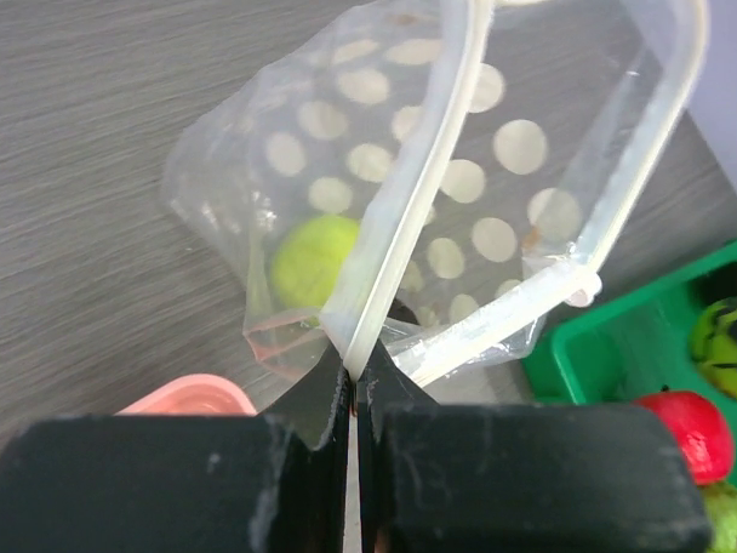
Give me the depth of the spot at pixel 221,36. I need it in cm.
It's roughly 38.7 cm from the lens.
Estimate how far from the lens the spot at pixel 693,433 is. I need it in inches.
The depth is 13.6 in.
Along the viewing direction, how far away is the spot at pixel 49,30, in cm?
Maybe 34.3 cm.
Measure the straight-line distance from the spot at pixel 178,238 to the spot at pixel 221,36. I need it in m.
0.176 m
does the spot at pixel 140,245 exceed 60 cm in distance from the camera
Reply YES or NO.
NO.
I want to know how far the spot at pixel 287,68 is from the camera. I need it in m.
Estimated at 0.398 m.
